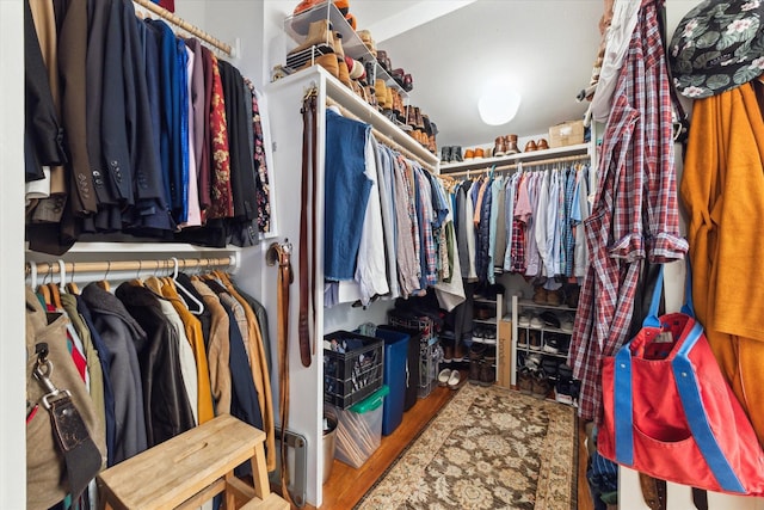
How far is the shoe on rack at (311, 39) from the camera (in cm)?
129.5
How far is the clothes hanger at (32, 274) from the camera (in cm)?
84.4
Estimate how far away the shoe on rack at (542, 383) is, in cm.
232.8
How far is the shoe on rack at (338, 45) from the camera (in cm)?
136.5
